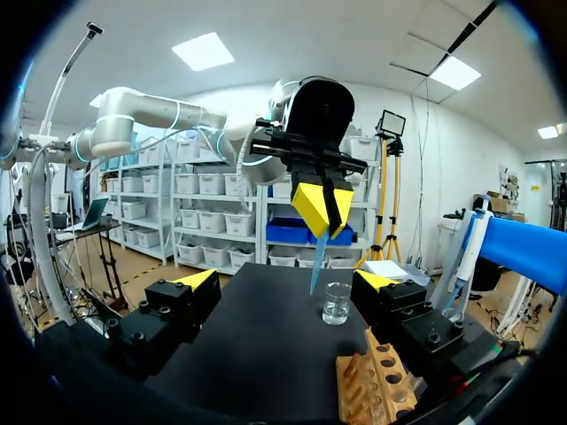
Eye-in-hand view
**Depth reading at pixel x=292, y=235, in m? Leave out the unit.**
1.78

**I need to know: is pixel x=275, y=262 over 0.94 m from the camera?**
Yes.

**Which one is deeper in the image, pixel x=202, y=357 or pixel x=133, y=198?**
pixel x=133, y=198

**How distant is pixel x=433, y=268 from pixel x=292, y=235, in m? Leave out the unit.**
2.13

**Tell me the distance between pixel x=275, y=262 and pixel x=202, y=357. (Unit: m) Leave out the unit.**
1.73

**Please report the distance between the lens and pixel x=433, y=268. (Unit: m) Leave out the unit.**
1.95

